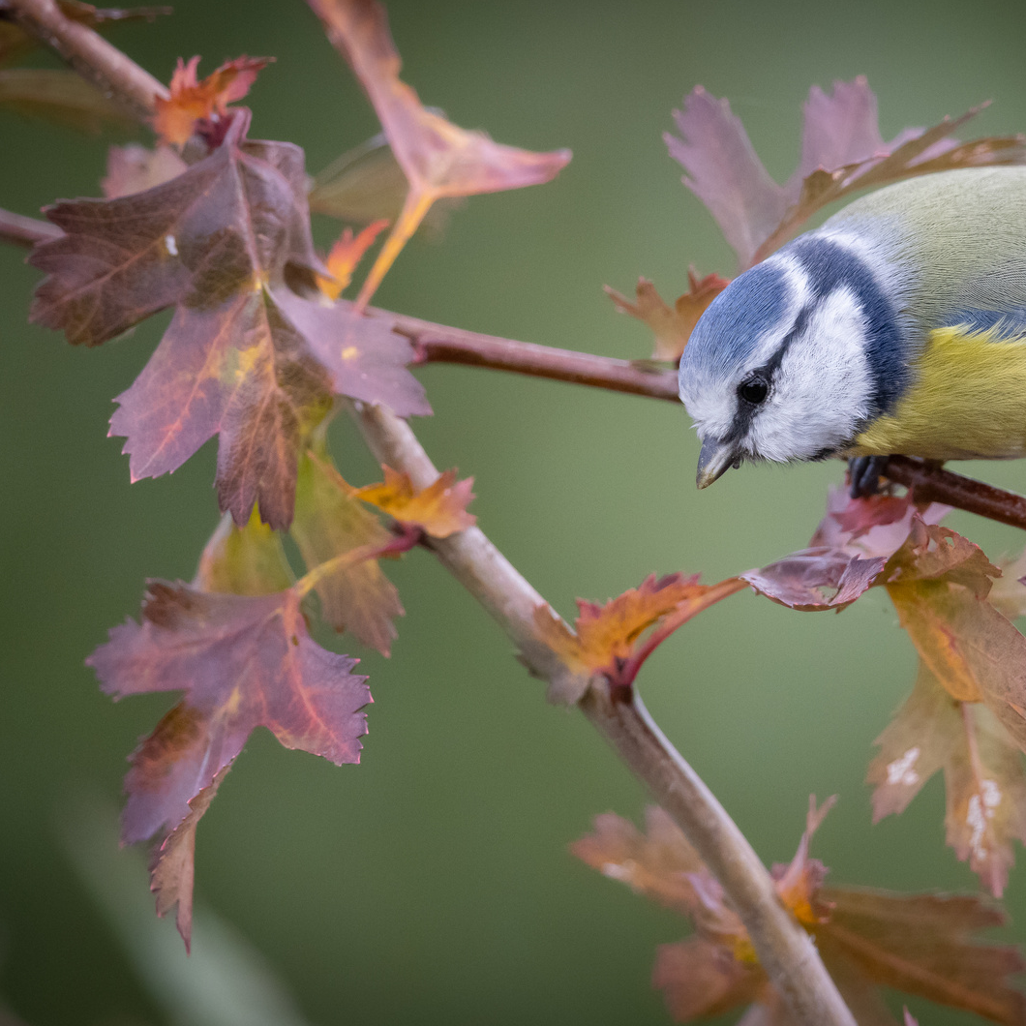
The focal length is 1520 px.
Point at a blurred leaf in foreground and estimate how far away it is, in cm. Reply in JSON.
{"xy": [833, 922], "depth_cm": 17.9}
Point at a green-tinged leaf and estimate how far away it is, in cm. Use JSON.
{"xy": [337, 537], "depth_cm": 17.4}
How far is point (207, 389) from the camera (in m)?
0.15
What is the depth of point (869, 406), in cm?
21.7
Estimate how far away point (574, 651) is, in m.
0.16
